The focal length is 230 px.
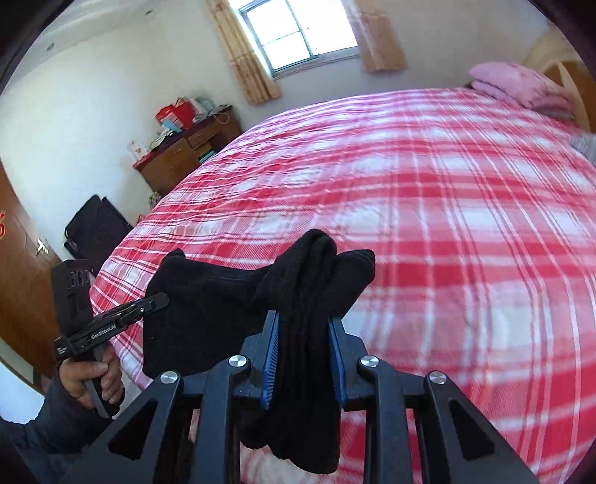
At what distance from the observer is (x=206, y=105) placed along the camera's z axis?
7.513 feet

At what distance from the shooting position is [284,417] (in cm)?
9.6

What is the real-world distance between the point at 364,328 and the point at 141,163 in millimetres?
2427

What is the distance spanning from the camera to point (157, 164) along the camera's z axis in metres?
1.744

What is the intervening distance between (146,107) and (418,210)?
286.0 cm

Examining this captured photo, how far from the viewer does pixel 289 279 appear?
12.9cm

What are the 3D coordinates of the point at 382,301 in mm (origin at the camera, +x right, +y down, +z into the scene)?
(82, 56, 205)

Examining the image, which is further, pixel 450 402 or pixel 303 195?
pixel 303 195

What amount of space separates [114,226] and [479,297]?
7.784ft

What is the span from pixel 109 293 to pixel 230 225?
37.8 centimetres

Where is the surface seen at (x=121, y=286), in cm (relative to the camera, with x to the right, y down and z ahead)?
(-42.7, 9.9, 42.5)

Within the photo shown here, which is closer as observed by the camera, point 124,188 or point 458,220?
point 458,220

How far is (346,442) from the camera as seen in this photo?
0.398 feet

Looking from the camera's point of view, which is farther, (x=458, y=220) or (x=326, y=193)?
(x=326, y=193)

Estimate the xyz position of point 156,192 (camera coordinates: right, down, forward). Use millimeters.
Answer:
(-1474, -544, 2043)

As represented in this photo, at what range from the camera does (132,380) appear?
0.253 meters

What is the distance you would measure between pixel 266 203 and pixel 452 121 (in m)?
0.574

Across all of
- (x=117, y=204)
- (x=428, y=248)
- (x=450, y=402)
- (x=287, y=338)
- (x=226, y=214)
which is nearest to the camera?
(x=450, y=402)

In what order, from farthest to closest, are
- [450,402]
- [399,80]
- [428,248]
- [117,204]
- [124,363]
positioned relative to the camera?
[117,204] → [399,80] → [124,363] → [428,248] → [450,402]

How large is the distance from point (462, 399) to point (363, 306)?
0.536ft

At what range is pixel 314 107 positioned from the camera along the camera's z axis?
1.180 meters

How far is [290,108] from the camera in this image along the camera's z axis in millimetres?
2162

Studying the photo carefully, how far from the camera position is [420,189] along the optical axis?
310 mm
